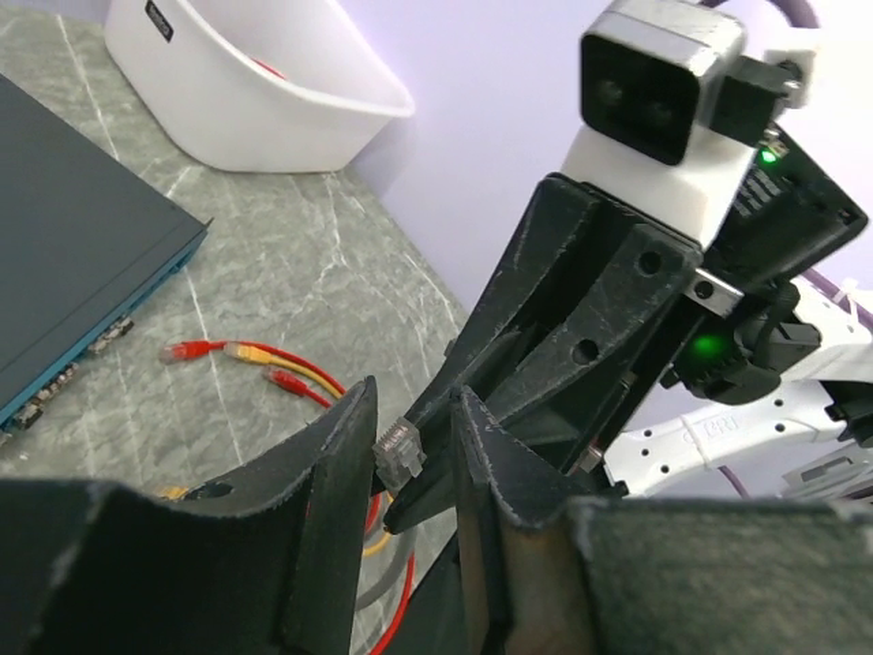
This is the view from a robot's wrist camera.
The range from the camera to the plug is 5.9 inches.
